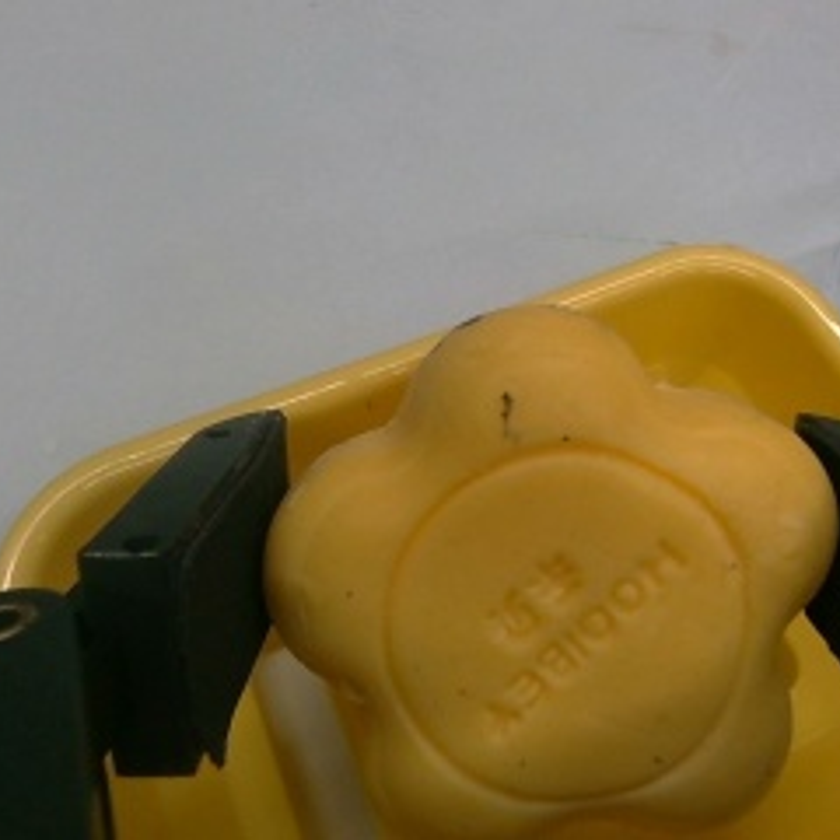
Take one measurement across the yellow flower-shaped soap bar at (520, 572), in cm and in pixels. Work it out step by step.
Physical size ≈ 5.4 cm
Edge pixels: (267, 572), (824, 572)
Size in pixels = 824 − 267 = 557 px
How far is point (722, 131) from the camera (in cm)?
18.8
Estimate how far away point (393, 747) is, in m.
0.07
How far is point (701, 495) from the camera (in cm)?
6.9
